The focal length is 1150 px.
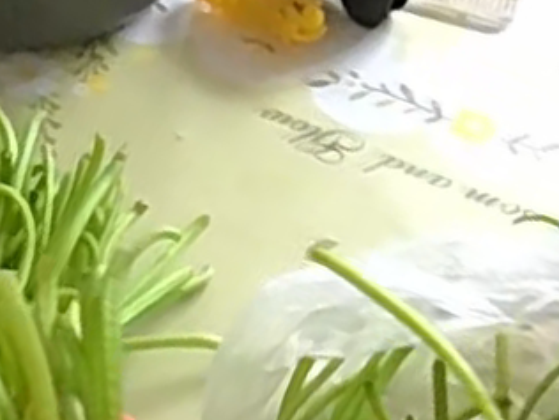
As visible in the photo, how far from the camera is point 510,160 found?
619mm

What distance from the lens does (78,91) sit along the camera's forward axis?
61.1 centimetres

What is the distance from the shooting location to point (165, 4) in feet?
2.203

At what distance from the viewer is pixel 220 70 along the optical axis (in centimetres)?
63.5

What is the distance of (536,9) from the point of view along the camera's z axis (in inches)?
27.38

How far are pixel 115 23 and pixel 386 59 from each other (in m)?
0.155

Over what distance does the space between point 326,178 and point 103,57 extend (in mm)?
145

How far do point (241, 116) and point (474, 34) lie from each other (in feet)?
0.511

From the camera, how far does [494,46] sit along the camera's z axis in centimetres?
67.2

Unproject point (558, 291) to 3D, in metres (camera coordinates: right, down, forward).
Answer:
(0.111, 0.032, 0.482)

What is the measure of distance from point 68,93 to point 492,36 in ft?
0.814

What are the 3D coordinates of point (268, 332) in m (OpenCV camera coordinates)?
(-0.005, 0.046, 0.444)

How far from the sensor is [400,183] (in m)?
0.597

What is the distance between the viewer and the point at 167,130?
1.956ft

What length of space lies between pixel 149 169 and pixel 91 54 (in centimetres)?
9.7

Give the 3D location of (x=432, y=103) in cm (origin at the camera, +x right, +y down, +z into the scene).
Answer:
(8.3, -5.8, 63.9)

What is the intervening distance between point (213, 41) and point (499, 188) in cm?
17.7

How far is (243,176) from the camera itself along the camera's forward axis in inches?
22.93
